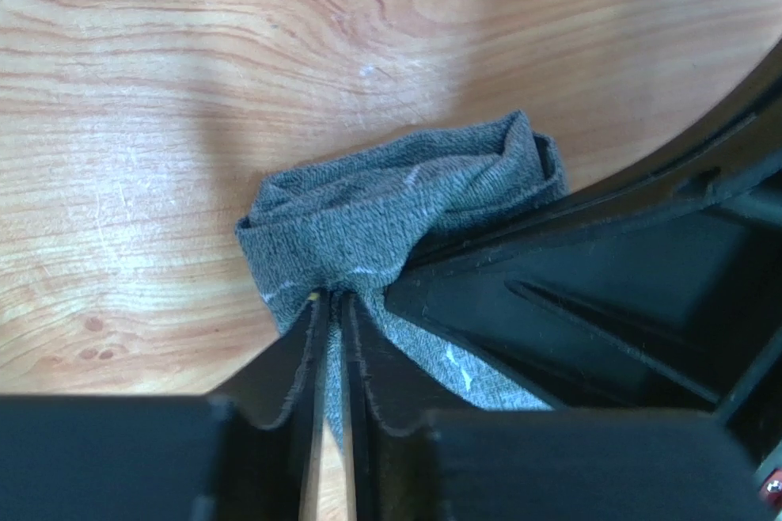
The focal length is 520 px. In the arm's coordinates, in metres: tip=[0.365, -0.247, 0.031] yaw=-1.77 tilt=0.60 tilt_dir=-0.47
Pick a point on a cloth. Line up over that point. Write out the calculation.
Cloth: pixel (346, 211)
Going straight down, the gripper lands at: (324, 280)
Gap right in the image ≈ 0.001 m
Gap up in the image ≈ 0.030 m
Image right, in the arm's axes = (cos(yaw), sin(yaw)) = (cos(-1.77), sin(-1.77)) = (-0.198, -0.980)
Image up, in the arm's axes = (-sin(yaw), cos(yaw)) = (0.980, -0.198)
Move = gap right × image right + gap up × image up = 0.001 × (-0.198, -0.980) + 0.030 × (0.980, -0.198) = (0.029, -0.007) m
Target = tip + move = (0.365, -0.247) + (0.029, -0.007) = (0.394, -0.254) m
Length of the move = √(0.029² + (-0.007)²) = 0.030 m
Already lined up (within 0.02 m)? 0.030 ≥ 0.02, so no
